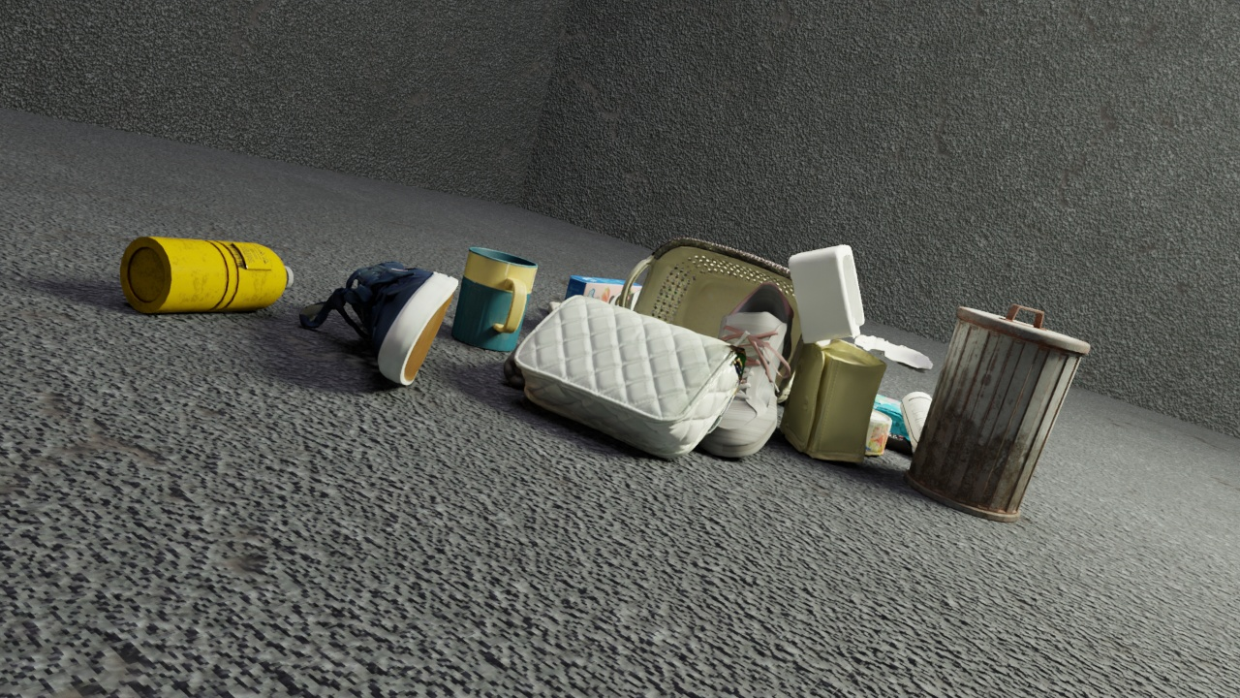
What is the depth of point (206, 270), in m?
0.835
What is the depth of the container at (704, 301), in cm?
113.1
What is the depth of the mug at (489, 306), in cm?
103.8
